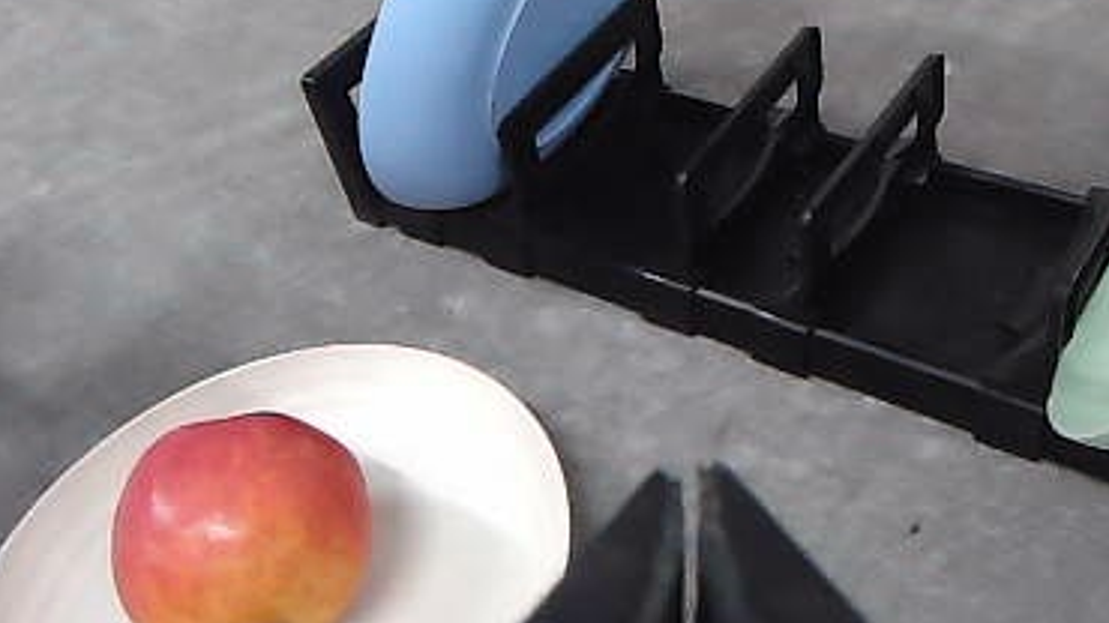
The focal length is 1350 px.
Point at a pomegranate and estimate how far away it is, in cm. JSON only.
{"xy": [244, 522], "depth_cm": 41.3}
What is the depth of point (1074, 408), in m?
0.428
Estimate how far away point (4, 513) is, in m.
0.510
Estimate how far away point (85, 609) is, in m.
0.460
